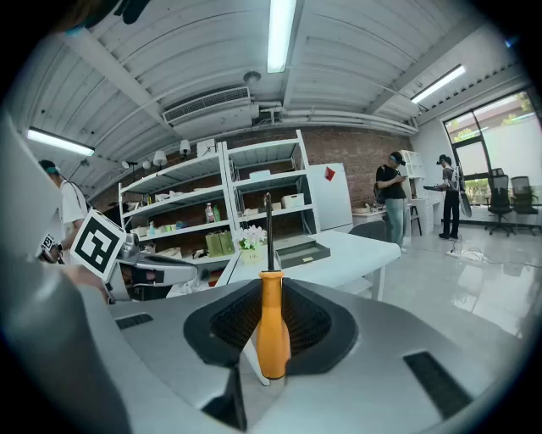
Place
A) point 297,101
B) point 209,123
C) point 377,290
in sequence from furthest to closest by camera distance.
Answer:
point 297,101
point 209,123
point 377,290

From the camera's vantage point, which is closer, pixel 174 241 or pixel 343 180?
pixel 343 180

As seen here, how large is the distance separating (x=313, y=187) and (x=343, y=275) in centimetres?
121.2

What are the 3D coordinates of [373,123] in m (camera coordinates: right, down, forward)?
(2.115, -1.960, 1.907)

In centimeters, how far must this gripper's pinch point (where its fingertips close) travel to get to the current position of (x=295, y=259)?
45.2

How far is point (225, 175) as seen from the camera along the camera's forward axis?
4.698 ft

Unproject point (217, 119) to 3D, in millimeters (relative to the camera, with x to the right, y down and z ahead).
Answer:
(-829, -1471, 1588)

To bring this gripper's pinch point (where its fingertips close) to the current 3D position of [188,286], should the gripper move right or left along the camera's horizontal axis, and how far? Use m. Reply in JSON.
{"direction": "left", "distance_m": 1.057}

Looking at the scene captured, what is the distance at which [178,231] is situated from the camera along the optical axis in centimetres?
141.6

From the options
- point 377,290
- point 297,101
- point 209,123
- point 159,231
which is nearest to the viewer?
point 377,290

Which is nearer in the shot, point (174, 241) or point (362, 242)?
point (362, 242)

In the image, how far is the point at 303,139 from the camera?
2.14 metres

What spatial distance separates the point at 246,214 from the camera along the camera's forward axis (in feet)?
4.82

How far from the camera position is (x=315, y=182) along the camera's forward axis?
1.54 m

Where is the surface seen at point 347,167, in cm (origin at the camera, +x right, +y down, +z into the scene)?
(146.0, -95.5, 217.9)

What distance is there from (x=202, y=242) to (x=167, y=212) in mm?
920

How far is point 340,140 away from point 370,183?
1.07 metres

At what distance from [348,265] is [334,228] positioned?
127.2cm

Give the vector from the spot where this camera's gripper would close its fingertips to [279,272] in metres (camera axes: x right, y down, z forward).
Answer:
(0.013, -0.004, 0.001)

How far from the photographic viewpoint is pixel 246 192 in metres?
2.04

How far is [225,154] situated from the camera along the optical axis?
1425 mm

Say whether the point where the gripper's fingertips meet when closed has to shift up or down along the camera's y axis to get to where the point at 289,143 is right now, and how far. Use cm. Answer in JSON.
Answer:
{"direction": "up", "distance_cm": 96.4}

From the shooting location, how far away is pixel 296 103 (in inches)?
73.94

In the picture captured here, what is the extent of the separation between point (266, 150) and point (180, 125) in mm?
1374

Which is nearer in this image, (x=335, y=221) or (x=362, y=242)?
(x=362, y=242)

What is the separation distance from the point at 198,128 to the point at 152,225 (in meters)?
1.63

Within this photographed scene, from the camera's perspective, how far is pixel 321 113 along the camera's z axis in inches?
67.02
